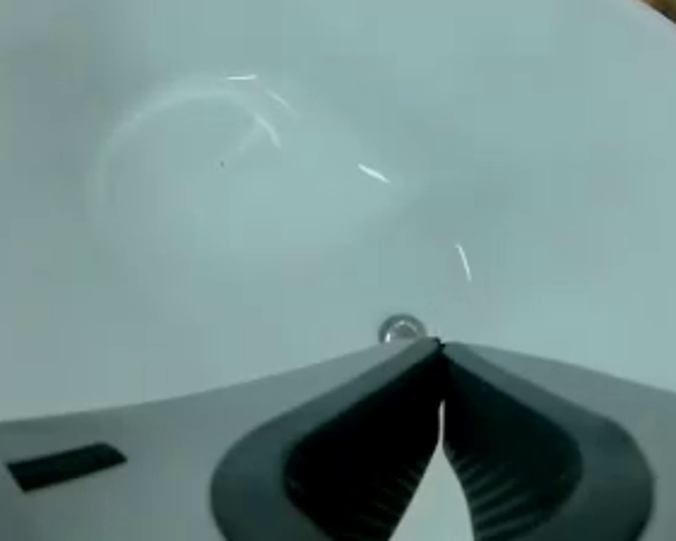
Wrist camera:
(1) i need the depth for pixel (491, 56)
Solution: 12.8 inches.
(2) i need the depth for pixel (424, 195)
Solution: 20.7 inches.
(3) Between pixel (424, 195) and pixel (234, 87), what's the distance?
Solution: 17.1 inches.
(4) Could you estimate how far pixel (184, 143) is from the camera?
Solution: 25.9 inches.
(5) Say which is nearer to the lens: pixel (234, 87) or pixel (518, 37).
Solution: Pixel (518, 37).
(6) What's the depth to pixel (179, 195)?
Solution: 25.1 inches.
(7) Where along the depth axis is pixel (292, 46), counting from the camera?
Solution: 22.0 inches.
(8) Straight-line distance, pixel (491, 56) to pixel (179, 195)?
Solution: 21.8 inches.
